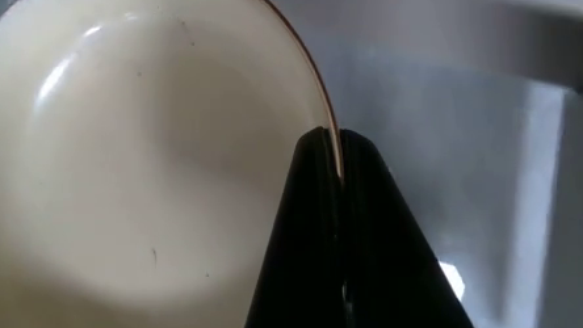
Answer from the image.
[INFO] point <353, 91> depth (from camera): 25.3 inches
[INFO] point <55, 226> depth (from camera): 6.9 inches
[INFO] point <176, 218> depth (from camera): 6.8 inches
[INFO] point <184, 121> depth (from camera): 6.7 inches
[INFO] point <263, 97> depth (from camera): 6.1 inches
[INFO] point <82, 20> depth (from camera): 6.5 inches
